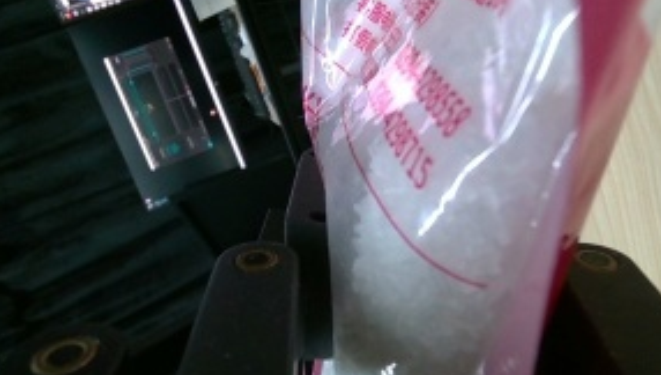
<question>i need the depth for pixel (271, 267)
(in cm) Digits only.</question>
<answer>7.6</answer>
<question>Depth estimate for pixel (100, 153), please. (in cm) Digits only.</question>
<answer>296.3</answer>
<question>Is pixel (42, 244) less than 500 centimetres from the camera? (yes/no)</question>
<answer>yes</answer>
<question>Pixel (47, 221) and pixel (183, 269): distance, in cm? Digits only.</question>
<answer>80.8</answer>
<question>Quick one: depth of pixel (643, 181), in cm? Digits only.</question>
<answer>28.2</answer>
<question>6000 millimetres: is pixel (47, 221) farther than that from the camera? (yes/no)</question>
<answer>no</answer>
